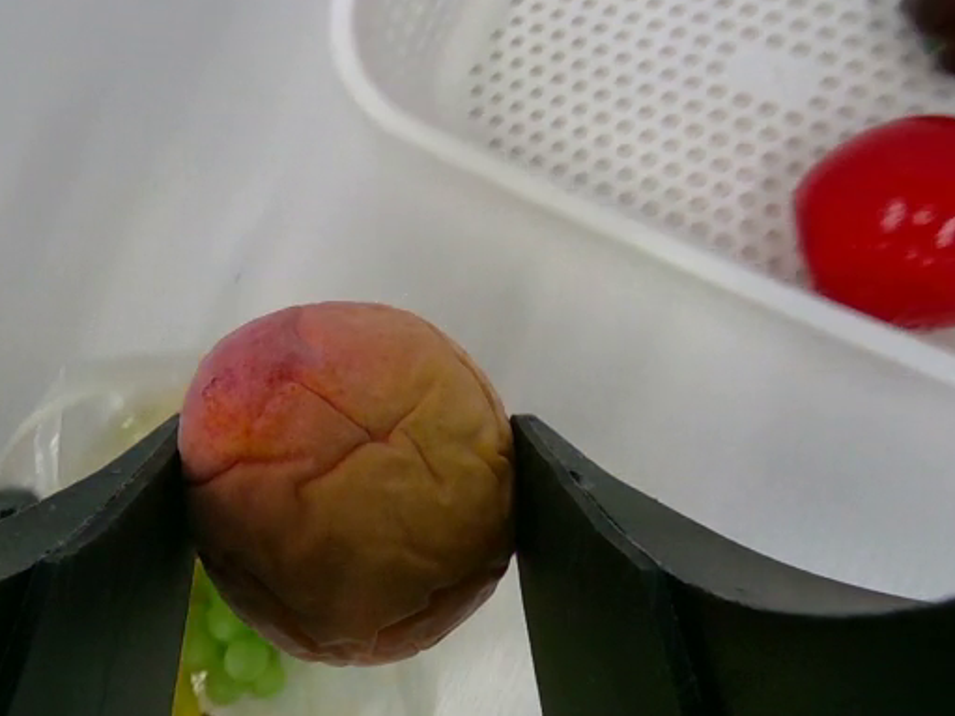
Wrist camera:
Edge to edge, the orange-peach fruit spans 2.1 inches.
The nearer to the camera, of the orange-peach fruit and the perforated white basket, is the orange-peach fruit.
